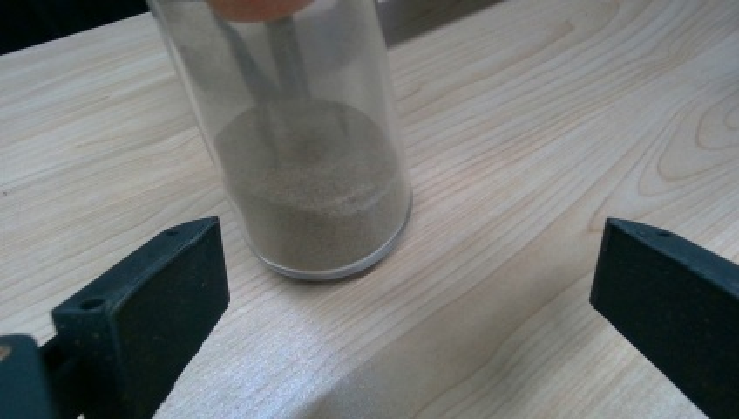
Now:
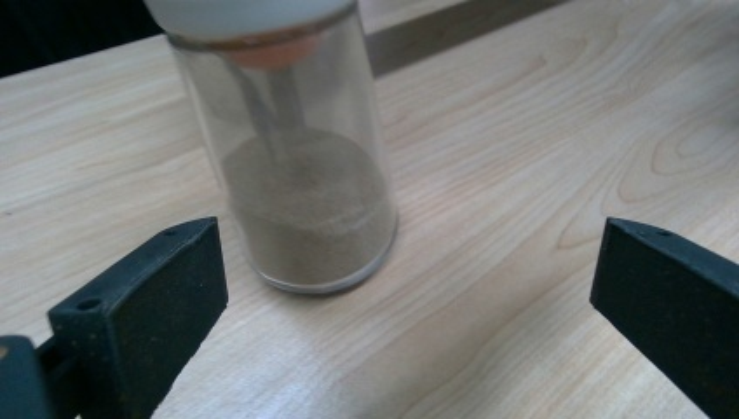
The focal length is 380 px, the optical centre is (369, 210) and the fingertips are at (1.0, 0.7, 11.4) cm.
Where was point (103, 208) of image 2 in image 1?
[101, 188]
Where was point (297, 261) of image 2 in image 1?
[300, 244]
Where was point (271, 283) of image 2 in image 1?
[273, 269]
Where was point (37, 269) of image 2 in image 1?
[32, 252]
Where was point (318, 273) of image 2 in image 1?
[323, 258]
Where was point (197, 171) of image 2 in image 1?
[198, 149]
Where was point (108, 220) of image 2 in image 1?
[106, 201]
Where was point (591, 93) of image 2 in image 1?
[625, 60]
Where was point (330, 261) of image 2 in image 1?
[336, 244]
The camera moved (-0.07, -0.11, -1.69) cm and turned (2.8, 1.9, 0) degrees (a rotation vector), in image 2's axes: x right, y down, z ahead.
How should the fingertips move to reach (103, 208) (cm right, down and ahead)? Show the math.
Match in image 1: (101, 188)
Lens distortion: small
With the camera's turn undone = (101, 188) rotated by (-2.8, -1.9, 0) degrees = (82, 206)
Shift in x = 82 - 103 = -21 px
Pixels from centre = 82 - 369 = -287 px
Depth = (focal length * move right - pixels from centre * move ahead) / shift = (380 * (-0.07) - (-287) * (-1.69)) / (-21) = (-26.6 - 485.03) / (-21) = -511.63 / (-21) = 24.4 cm
Right of the camera ≈ -17.3 cm
Down from the camera ≈ -0.1 cm
Offset = (right, down, depth) - fingertips = (-17.3, -0.1, 24.4) - (1.0, 0.7, 11.4) = (-18.3, -0.8, 13.0) cm
Between the fingers? no
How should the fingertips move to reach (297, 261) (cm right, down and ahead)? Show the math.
Match in image 1: (300, 244)
Lens distortion: small, but the shift is too small to rely on once the turn is undone
Depth ≈ 18.2 cm
Right of the camera = (x - centre x) * depth / focal length = (297 - 369) * 18.2 / 380 = -3.4 cm
Down from the camera = (y - centre y) * depth / focal length = (261 - 210) * 18.2 / 380 = 2.4 cm
Offset = (right, down, depth) - fingertips = (-3.4, 2.4, 18.2) - (1.0, 0.7, 11.4) = (-4.4, 1.7, 6.8) cm
Between the fingers? no
